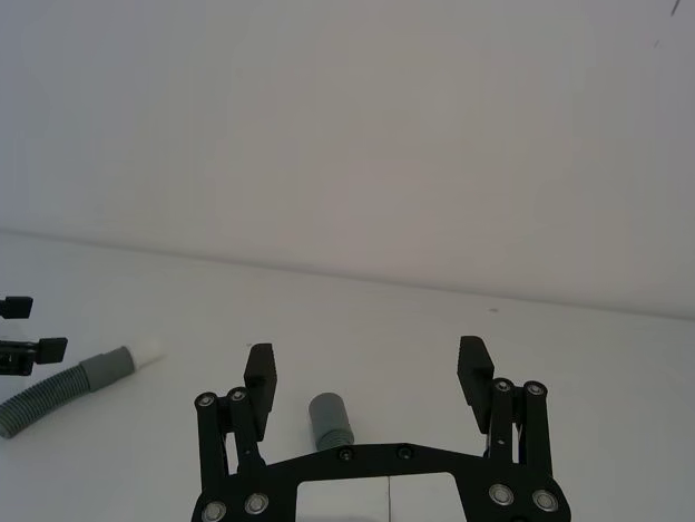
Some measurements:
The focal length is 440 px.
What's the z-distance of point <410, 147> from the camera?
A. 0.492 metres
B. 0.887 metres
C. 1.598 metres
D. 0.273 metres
A
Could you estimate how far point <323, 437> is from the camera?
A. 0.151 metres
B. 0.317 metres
B
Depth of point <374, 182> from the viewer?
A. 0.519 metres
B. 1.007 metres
A
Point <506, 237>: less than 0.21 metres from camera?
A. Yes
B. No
B
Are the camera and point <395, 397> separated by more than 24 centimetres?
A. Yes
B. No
A
